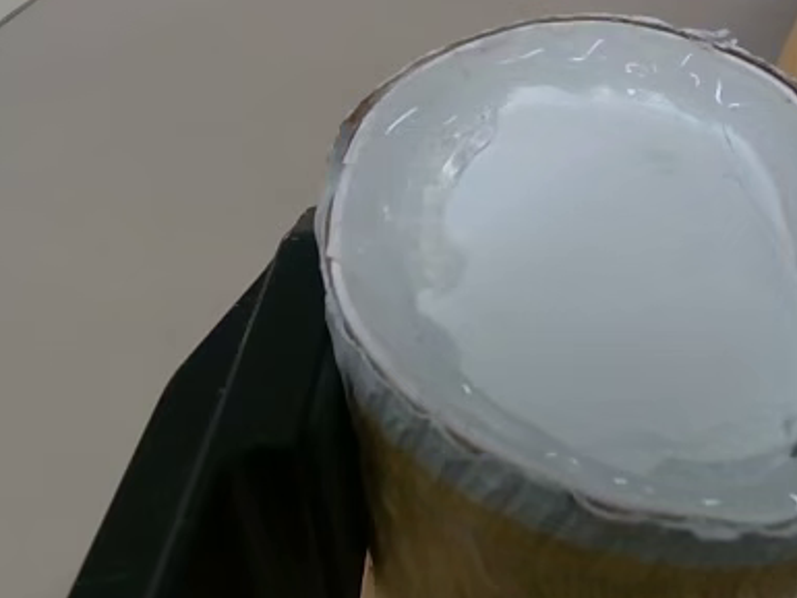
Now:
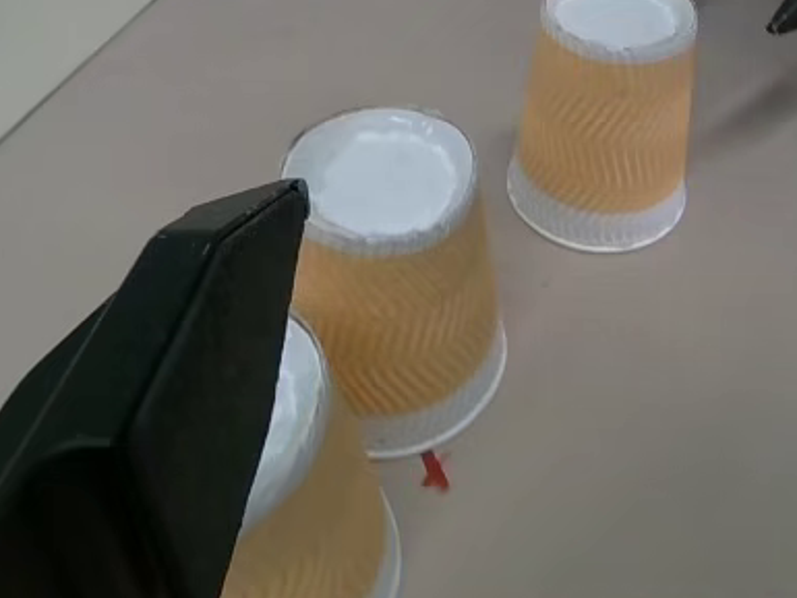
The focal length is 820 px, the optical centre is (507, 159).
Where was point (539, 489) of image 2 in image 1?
out of view
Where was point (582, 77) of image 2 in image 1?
out of view
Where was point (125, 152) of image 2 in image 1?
[71, 146]
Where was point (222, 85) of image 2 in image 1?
[234, 44]
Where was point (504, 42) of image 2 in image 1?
out of view
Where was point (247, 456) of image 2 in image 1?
on the gripper
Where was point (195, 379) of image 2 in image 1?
on the gripper
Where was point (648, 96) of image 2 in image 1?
out of view
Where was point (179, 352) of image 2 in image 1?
on the gripper
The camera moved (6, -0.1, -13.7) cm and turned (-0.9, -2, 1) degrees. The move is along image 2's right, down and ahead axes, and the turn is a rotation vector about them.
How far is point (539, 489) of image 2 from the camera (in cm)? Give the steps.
Same point in image 1: out of view, so can't triangulate
Depth by eye: about 23.6 cm
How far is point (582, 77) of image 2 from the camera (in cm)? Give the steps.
Same point in image 1: out of view, so can't triangulate
Depth by eye: about 26.7 cm
